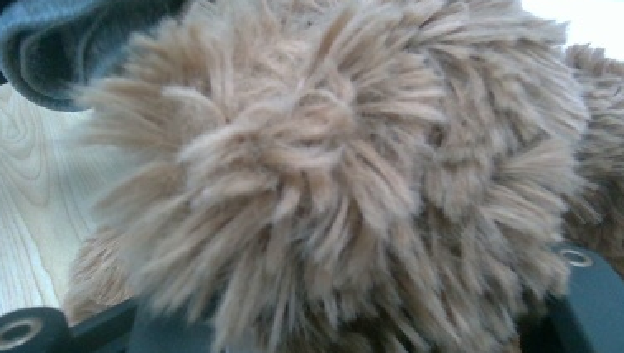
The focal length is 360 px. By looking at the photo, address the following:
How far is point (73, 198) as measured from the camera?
0.735 feet

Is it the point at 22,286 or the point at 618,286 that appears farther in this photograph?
the point at 22,286

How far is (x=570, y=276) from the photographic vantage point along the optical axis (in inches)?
2.78

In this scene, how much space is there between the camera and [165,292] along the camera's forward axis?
6.4cm

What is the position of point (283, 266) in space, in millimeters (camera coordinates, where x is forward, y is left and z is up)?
(62, 5, -15)

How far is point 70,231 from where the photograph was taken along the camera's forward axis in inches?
7.90

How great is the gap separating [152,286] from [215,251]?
13mm

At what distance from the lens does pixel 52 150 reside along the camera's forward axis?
10.79 inches

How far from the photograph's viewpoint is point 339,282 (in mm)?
62

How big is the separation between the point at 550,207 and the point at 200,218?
65 millimetres

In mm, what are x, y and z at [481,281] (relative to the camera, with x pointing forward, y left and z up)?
(65, -31, -19)

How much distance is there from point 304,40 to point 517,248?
0.058 meters

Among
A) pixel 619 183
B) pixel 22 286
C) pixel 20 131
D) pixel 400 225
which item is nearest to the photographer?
pixel 400 225

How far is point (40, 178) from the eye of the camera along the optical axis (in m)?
0.247

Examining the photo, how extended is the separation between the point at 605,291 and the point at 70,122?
362mm

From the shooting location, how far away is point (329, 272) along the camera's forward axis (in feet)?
0.200

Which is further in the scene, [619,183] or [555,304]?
[619,183]

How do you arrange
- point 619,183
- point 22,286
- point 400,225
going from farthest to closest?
point 22,286 > point 619,183 > point 400,225

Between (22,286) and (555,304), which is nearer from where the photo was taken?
(555,304)

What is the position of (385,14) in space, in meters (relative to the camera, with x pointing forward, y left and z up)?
(0.073, -0.015, 0.034)

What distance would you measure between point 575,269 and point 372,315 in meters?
0.045

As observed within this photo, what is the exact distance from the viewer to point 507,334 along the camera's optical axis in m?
0.066
